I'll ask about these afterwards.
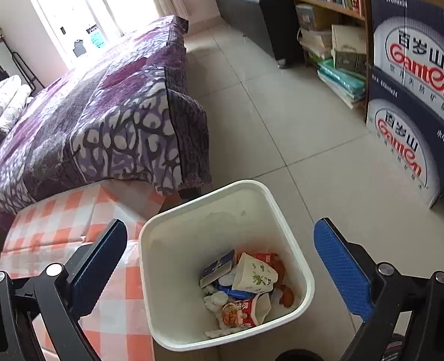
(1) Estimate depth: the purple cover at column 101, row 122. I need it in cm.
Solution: 48.7 cm
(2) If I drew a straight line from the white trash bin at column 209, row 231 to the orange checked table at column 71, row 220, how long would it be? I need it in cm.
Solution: 32.0 cm
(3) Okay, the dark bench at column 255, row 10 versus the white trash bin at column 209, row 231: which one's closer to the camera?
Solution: The white trash bin
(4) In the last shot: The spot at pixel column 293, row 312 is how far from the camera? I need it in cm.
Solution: 23.0 cm
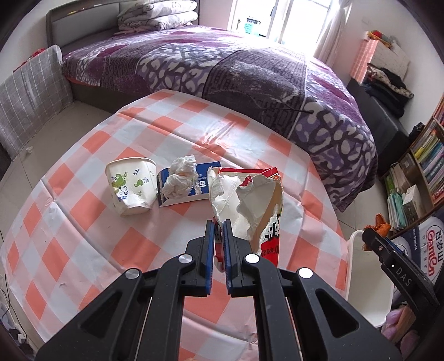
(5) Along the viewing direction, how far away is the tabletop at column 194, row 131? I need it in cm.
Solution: 33.0 cm
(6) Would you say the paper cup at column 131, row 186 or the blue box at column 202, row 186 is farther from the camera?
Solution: The blue box
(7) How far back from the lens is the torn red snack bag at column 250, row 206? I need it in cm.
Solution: 12.1 cm
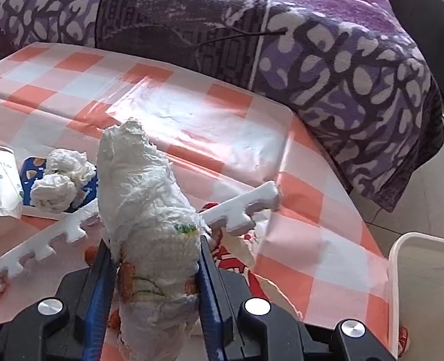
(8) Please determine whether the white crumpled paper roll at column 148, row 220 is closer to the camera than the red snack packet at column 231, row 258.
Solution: Yes
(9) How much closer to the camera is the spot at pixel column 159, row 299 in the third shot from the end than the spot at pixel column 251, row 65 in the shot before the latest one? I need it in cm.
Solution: 10.6 cm
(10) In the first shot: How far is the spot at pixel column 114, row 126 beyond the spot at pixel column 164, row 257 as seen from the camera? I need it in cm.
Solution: 8.2 cm
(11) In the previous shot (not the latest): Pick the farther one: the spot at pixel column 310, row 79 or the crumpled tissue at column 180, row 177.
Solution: The spot at pixel column 310, row 79
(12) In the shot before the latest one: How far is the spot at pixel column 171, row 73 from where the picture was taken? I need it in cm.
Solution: 42.9 cm
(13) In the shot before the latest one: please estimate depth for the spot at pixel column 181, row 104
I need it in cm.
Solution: 39.5 cm
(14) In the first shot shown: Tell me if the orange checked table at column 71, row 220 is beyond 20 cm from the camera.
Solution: Yes
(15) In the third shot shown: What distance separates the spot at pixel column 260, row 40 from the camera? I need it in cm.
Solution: 41.7 cm
